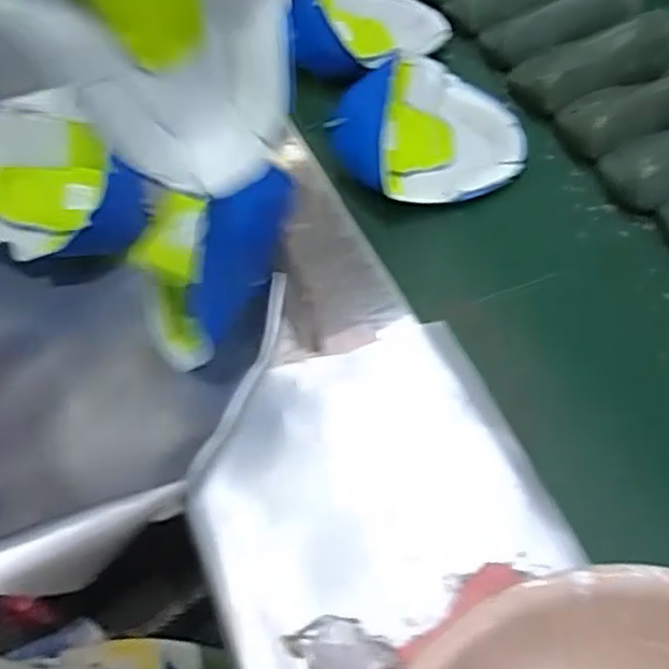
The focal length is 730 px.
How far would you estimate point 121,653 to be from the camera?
0.522 m

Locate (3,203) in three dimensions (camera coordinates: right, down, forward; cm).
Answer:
(-30.2, -12.3, 69.9)

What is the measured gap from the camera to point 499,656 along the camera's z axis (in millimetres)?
443

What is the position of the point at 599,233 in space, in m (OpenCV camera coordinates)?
(0.285, -0.108, 0.747)

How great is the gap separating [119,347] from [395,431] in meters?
0.251

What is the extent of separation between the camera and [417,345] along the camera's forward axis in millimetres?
637

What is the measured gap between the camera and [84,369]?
2.097 feet

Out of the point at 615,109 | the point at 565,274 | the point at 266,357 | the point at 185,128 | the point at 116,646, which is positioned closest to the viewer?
the point at 185,128

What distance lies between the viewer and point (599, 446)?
613 mm

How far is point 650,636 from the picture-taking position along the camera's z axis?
0.407 meters

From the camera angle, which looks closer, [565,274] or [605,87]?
[565,274]

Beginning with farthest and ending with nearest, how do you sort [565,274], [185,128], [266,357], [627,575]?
[565,274] > [266,357] > [185,128] > [627,575]

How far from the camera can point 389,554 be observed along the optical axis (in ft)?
1.736

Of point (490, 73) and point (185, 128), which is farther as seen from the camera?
point (490, 73)

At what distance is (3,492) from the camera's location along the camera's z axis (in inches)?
22.53

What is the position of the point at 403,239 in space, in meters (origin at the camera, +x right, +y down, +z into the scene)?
(0.075, -0.100, 0.748)

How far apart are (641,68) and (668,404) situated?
0.456 m

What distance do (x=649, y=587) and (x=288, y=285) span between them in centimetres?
39.2

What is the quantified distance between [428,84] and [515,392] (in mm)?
393

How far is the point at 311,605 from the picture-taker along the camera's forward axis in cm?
51.0

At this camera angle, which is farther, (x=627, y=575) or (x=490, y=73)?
(x=490, y=73)

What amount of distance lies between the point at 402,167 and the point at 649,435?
381mm

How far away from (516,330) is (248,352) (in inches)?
9.83
